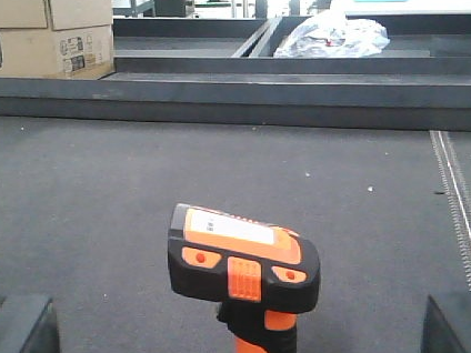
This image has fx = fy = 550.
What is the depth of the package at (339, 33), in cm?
167.3
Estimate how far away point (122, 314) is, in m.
0.557
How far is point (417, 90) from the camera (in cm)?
88.5
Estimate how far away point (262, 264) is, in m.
0.347
